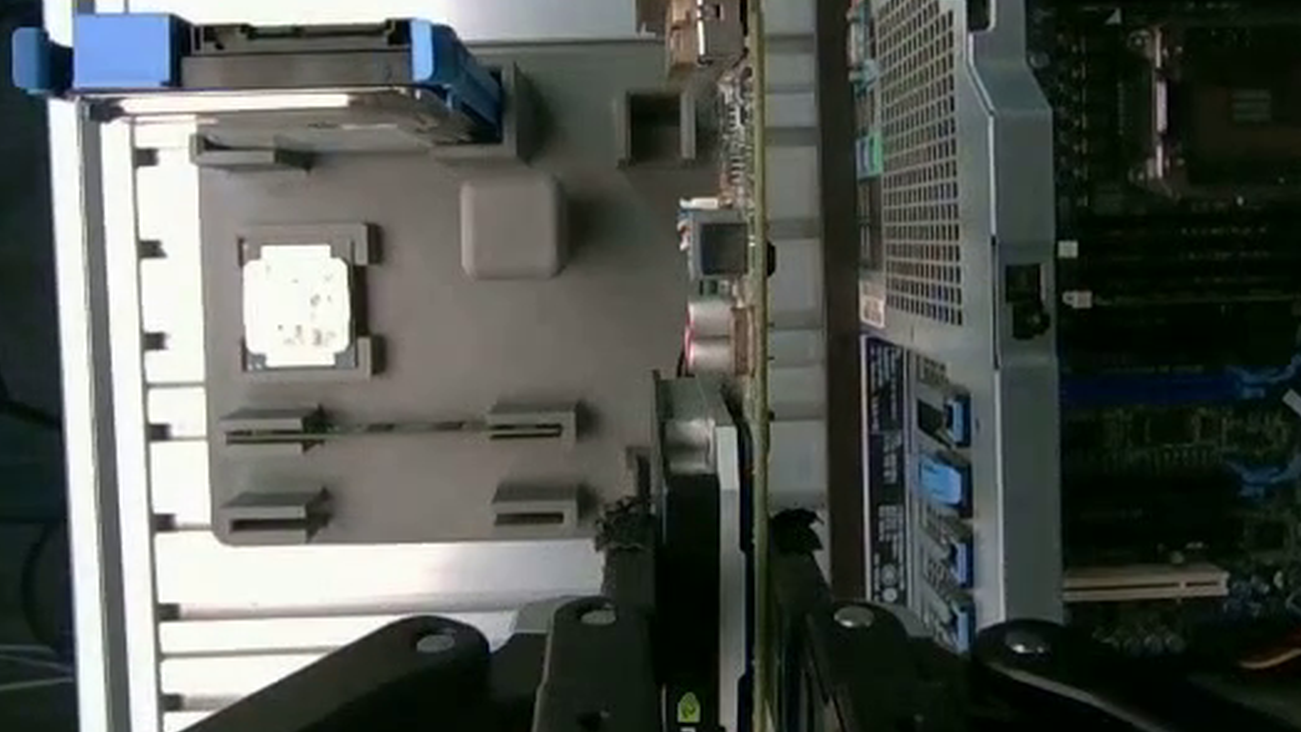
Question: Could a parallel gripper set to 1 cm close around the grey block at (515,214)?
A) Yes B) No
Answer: B

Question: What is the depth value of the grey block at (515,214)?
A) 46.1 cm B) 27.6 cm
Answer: B

